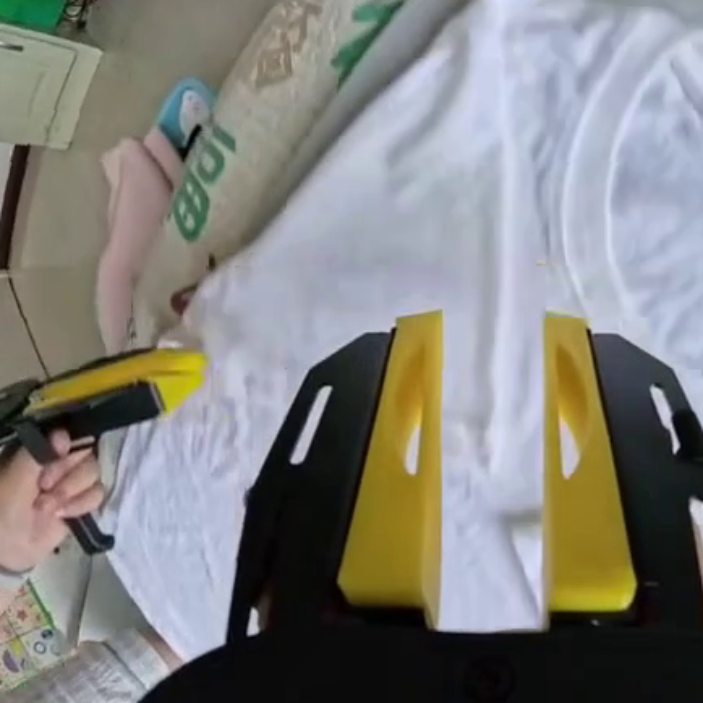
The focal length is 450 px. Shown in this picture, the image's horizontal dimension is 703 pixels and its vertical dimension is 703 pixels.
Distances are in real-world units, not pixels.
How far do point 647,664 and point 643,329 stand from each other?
0.563ft

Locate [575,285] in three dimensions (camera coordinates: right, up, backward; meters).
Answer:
(0.101, 0.030, -0.188)

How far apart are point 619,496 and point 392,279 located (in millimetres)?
195

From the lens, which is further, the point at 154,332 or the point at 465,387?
the point at 154,332

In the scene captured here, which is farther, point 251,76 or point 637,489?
point 251,76

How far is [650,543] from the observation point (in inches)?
2.15

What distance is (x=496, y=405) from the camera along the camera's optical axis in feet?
0.725

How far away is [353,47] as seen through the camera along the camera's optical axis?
263 millimetres

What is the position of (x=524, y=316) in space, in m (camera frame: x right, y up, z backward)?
(0.082, 0.017, -0.206)

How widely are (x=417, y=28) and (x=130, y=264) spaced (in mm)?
528

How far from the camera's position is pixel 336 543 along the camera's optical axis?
0.070 metres

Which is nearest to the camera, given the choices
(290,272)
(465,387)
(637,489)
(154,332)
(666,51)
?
(637,489)

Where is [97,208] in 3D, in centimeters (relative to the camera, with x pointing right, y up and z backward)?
(-89.7, 45.9, -145.3)

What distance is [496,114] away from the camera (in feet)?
0.649

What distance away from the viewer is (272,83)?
31.1 centimetres

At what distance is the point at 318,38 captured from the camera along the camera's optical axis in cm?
28.4

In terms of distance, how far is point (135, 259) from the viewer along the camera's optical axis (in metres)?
0.612

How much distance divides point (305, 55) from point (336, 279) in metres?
0.171

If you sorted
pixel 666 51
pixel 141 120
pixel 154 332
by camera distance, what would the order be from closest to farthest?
1. pixel 666 51
2. pixel 154 332
3. pixel 141 120

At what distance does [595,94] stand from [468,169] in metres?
0.073

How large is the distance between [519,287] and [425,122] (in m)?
0.101

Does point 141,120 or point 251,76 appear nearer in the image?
point 251,76

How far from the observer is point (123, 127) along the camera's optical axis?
1.339m
